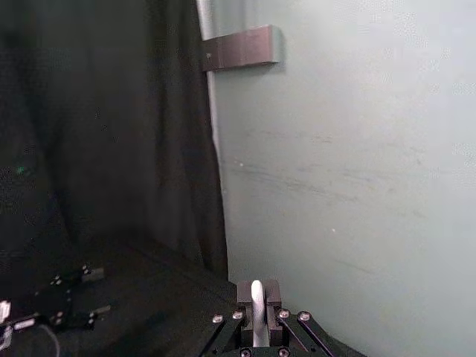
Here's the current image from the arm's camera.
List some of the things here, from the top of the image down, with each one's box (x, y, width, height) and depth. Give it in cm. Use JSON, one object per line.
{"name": "black curtain", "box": [0, 0, 228, 282], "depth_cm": 85.5}
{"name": "metal bracket", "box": [202, 25, 80, 46], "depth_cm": 74.7}

